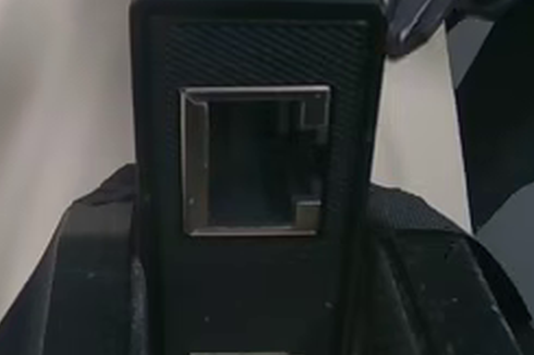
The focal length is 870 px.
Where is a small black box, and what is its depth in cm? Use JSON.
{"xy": [256, 5], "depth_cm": 7.0}
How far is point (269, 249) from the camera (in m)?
0.077
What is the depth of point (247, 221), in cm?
7.6
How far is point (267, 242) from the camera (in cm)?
7.7
